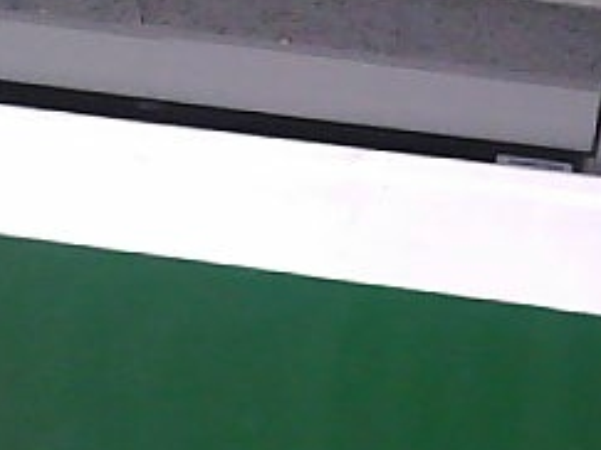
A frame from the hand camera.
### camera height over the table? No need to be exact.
It's 0.36 m up.

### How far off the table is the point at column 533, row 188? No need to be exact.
Its height is 0.00 m.

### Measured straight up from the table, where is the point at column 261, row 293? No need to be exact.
It's 0.07 m up.

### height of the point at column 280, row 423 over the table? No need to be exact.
Its height is 0.07 m.

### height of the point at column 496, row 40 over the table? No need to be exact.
It's 0.07 m up.

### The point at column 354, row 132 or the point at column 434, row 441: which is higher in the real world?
It's the point at column 434, row 441.

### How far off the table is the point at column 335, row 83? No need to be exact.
Its height is 0.03 m.

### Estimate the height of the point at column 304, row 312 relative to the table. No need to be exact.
Its height is 0.07 m.

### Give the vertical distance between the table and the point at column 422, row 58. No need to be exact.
Its height is 0.06 m.

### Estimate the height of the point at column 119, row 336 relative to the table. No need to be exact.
Its height is 0.07 m.

